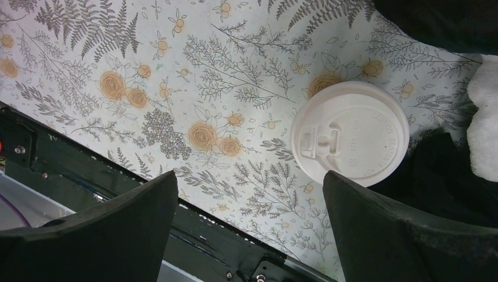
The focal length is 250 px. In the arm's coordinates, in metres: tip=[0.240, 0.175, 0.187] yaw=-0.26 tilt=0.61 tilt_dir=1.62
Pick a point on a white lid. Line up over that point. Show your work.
White lid: pixel (350, 131)
Where the gripper would land: (282, 117)
Offset right in the image ≈ 0.064 m
Offset up in the image ≈ 0.013 m, after correcting for the viewing angle (in raw pixels, the point is below the landing spot)
Image right, in the arm's axes = (cos(yaw), sin(yaw)) = (cos(-0.26), sin(-0.26)) = (0.966, -0.257)
Image up, in the arm's axes = (-sin(yaw), cos(yaw)) = (0.257, 0.966)
Move = offset right * image right + offset up * image up = 0.064 * (0.966, -0.257) + 0.013 * (0.257, 0.966) = (0.065, -0.004) m
New position = tip + move = (0.240, 0.175) + (0.065, -0.004) = (0.305, 0.171) m
Distance to move = sqrt(0.065^2 + (-0.004)^2) = 0.065 m
Lined up already (within 0.02 m)? 0.065 >= 0.02, so no
